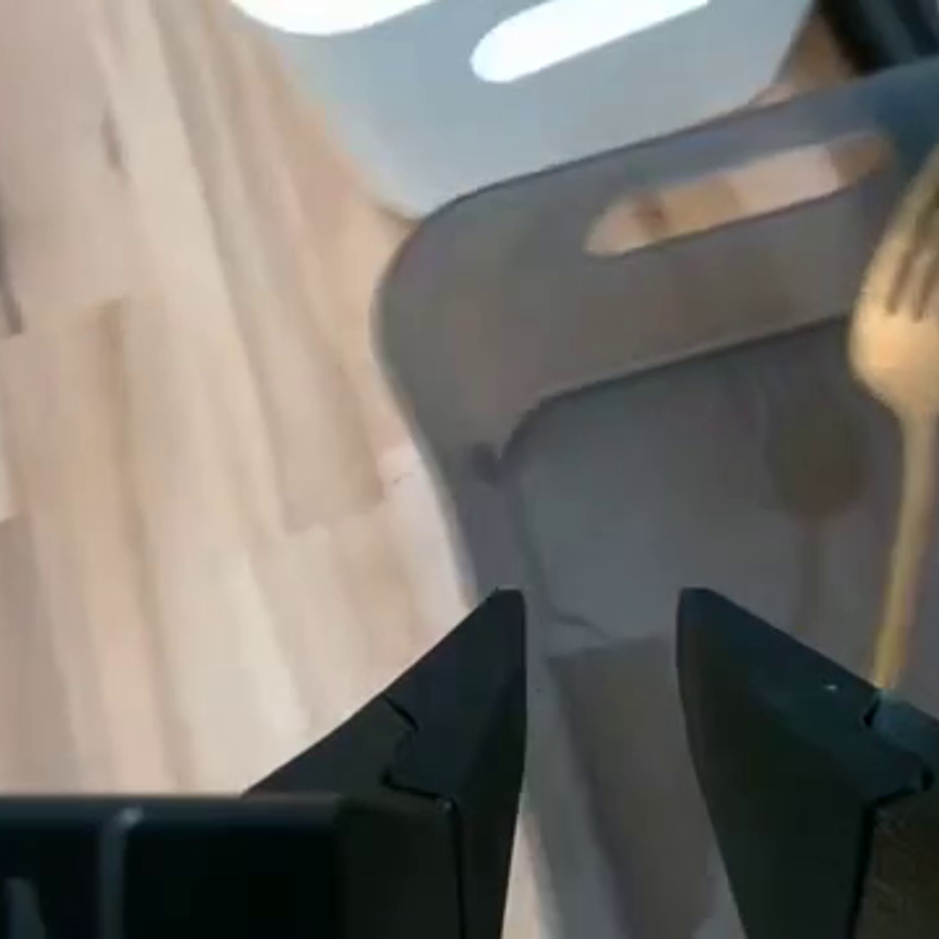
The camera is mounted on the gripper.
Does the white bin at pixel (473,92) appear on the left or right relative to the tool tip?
left

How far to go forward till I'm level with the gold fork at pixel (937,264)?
6.7 cm

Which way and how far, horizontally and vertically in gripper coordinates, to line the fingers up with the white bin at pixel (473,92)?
2.5 cm left and 6.9 cm up

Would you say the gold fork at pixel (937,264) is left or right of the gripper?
right

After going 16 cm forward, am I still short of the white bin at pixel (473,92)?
no

